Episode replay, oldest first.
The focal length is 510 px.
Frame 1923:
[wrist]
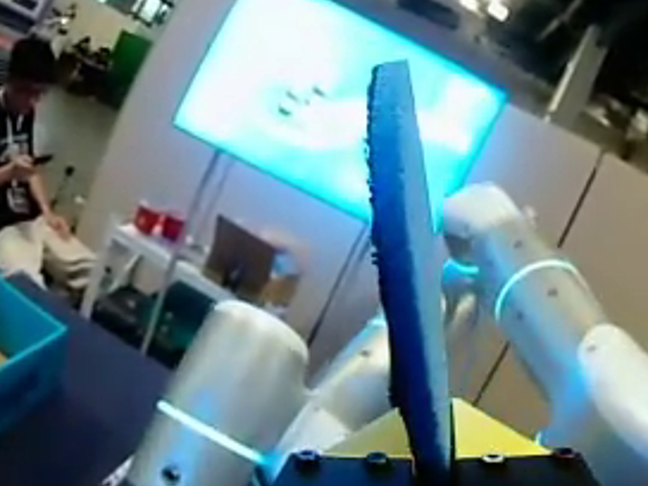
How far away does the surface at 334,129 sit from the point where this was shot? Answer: About 5.7 ft.
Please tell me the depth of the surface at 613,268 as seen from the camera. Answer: About 6.3 ft.
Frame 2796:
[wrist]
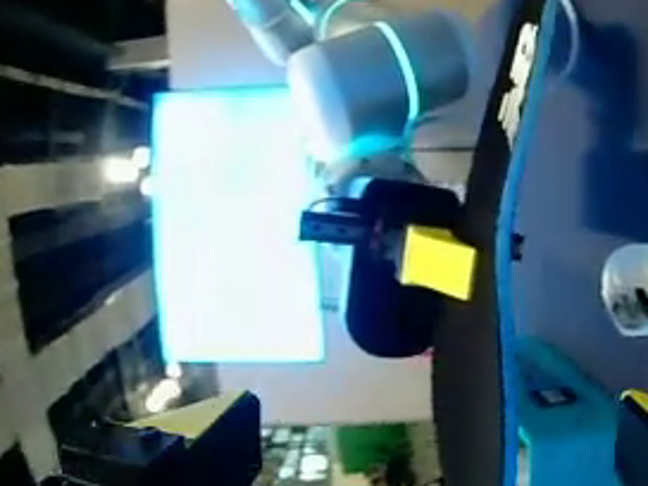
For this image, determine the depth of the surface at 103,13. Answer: About 17.0 ft.
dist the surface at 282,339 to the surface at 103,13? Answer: About 16.9 ft.
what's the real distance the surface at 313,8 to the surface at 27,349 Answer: About 15.9 ft.
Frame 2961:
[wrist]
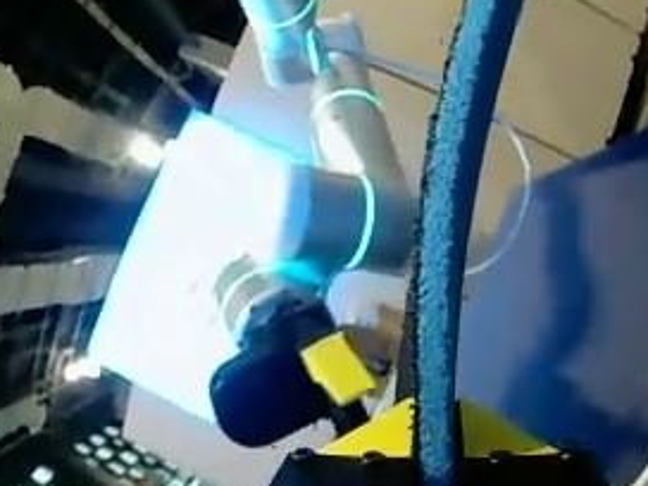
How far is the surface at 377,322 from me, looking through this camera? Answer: About 6.3 ft.
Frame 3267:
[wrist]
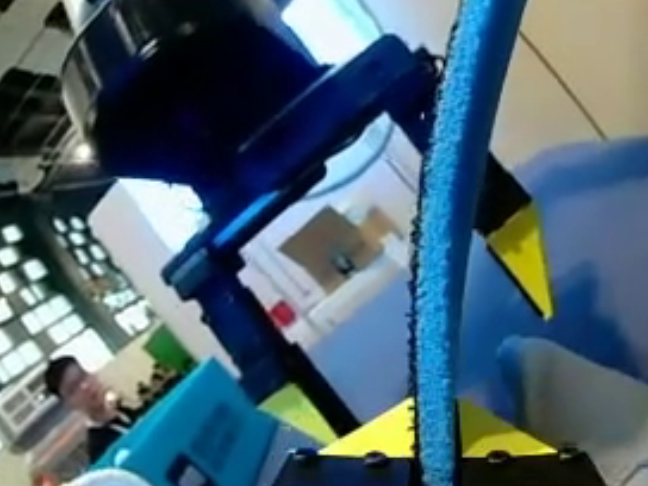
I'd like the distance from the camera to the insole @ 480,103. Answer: About 0.2 ft.
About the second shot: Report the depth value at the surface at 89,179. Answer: About 17.7 ft.
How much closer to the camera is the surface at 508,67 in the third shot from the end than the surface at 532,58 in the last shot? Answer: 5.6 ft.
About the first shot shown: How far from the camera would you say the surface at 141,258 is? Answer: About 7.7 ft.
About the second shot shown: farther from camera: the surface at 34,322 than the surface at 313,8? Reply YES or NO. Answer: YES.
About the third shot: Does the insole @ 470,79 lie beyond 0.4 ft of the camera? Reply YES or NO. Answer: NO.
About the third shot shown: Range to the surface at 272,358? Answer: About 1.2 ft.
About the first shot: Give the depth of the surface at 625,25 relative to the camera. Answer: About 16.5 ft.
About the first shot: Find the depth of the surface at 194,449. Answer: About 1.2 ft.
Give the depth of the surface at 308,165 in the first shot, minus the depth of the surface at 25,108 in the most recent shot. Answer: -10.7 ft.
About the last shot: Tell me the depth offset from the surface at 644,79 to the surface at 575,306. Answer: About -4.8 ft.
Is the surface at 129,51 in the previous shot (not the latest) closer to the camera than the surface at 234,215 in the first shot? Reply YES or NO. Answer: NO.
